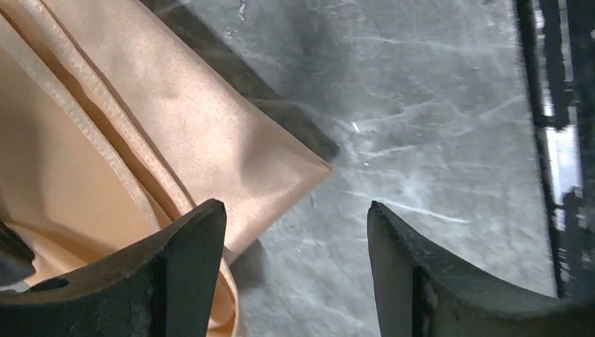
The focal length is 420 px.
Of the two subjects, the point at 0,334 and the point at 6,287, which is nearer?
the point at 0,334

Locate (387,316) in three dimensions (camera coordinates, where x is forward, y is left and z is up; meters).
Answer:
(0.110, -0.024, -0.039)

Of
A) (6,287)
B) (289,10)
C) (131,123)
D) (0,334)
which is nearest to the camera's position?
(0,334)

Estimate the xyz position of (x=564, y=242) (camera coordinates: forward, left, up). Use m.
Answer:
(0.174, -0.114, -0.031)

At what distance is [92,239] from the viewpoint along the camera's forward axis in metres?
0.197

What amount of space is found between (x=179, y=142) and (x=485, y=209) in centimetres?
12.9

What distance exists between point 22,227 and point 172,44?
0.114 meters

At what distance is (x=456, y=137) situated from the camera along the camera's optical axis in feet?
0.525

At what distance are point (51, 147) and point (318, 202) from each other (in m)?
0.116

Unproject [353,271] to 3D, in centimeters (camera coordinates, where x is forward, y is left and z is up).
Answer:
(19.6, -2.6, -4.8)

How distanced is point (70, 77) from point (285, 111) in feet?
0.280

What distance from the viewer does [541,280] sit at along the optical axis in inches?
7.29

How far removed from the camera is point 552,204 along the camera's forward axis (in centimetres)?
16.7

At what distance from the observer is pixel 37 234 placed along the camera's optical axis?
0.196 metres

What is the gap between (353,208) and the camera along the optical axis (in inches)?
7.09

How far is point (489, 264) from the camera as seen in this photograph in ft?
0.607

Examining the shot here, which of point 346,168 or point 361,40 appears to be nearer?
point 361,40

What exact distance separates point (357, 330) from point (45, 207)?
0.521ft

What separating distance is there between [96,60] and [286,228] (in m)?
0.103

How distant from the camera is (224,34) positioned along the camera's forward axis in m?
0.153

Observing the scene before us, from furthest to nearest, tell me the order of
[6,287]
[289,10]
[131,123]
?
1. [6,287]
2. [131,123]
3. [289,10]

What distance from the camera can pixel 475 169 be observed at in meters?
0.165

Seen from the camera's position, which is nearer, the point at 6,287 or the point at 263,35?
the point at 263,35
